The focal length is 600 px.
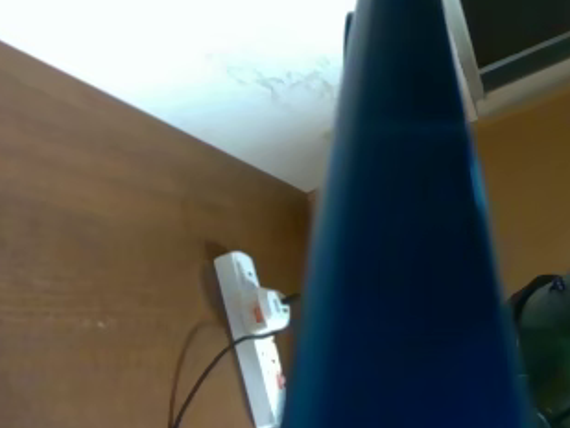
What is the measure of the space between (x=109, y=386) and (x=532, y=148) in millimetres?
806

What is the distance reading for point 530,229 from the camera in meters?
0.993

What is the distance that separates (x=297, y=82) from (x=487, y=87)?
0.465 meters

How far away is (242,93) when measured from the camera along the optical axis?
0.751 m

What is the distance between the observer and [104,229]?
0.583 metres

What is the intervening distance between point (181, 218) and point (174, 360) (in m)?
0.177

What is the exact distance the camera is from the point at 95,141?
2.033 feet

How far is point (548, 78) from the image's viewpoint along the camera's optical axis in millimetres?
1028

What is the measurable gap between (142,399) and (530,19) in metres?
0.725

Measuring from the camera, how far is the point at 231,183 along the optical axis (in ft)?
2.889

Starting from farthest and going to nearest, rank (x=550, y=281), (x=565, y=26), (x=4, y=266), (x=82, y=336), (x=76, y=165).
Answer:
(x=565, y=26) → (x=76, y=165) → (x=82, y=336) → (x=4, y=266) → (x=550, y=281)

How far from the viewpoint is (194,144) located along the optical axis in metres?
0.820

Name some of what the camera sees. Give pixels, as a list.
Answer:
- phone (404,253)

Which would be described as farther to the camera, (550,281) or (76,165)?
(76,165)

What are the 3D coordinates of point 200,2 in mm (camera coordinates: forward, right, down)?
(571, -77, -196)

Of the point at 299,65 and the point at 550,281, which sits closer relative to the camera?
the point at 550,281

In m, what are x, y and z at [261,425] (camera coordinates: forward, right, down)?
(0.693, -0.023, 0.233)

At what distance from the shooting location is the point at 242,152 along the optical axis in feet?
3.002
